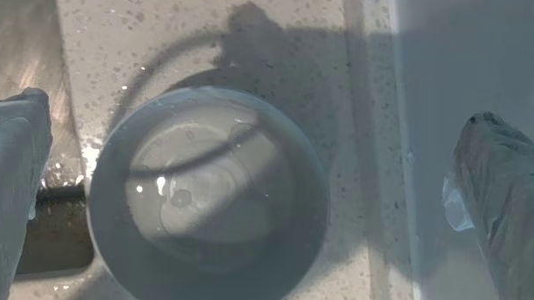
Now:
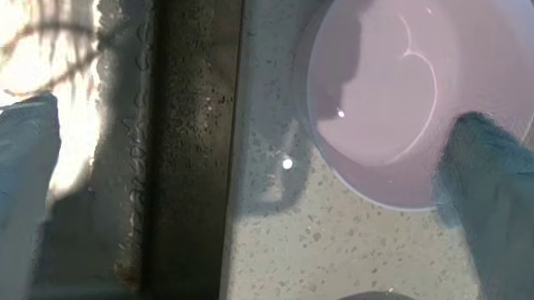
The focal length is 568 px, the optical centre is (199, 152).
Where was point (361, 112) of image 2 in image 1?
out of view
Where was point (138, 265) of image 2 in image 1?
hidden
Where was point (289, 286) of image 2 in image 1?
[129, 78]
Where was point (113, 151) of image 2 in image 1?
hidden
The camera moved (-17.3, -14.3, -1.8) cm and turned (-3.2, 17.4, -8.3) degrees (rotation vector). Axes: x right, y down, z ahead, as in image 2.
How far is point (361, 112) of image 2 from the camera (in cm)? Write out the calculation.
Match in image 1: out of view, so can't triangulate
Depth: about 29.3 cm
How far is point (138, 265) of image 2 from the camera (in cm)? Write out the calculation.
Match in image 1: hidden, so can't triangulate
Depth: about 50.5 cm
